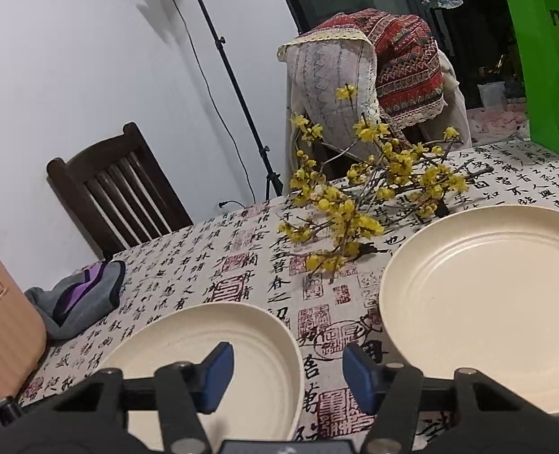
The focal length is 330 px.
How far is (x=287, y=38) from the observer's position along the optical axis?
153.6 centimetres

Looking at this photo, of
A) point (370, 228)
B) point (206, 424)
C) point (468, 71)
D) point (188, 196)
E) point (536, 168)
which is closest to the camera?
point (206, 424)

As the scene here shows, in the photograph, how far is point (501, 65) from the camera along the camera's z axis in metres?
2.78

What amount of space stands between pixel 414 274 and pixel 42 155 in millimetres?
788

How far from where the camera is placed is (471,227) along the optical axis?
0.833 feet

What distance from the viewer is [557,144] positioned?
346mm

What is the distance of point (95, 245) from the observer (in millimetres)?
727

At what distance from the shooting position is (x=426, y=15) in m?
1.47

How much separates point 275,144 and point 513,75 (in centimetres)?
319.1

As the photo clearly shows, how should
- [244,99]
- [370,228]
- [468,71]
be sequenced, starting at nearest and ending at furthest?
[370,228] → [244,99] → [468,71]

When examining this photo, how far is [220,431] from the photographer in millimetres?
186

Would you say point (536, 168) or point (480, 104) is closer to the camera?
point (536, 168)

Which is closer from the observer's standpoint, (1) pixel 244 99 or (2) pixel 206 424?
(2) pixel 206 424

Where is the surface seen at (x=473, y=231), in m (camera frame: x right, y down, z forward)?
(0.166, -0.001, 0.253)

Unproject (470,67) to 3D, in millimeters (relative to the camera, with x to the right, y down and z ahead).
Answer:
(1927, -1736, 2762)

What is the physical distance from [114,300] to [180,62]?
1.54 m

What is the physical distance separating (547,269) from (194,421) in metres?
0.27

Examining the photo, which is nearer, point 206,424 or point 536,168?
point 206,424

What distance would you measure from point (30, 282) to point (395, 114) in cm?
98.4

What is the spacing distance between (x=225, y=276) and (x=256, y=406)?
0.19m

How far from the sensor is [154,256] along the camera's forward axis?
1.669 ft

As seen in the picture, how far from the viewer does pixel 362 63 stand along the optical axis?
2.491ft

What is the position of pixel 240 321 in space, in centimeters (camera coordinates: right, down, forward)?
(-3.2, 7.6, 26.0)
